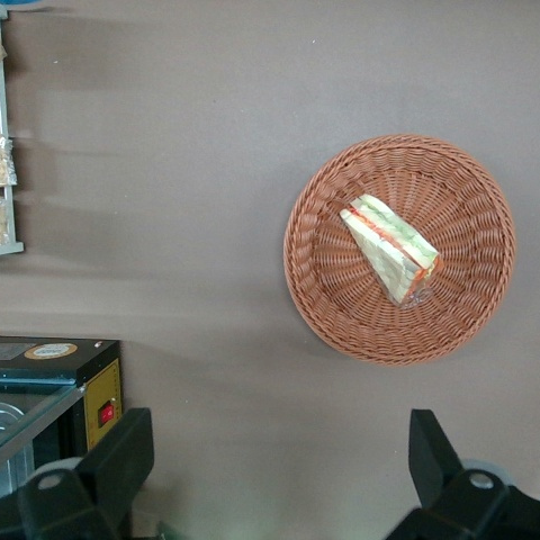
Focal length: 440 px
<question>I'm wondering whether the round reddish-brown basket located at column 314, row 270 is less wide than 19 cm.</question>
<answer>No</answer>
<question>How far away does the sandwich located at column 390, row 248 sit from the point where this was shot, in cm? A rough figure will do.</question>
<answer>50 cm</answer>
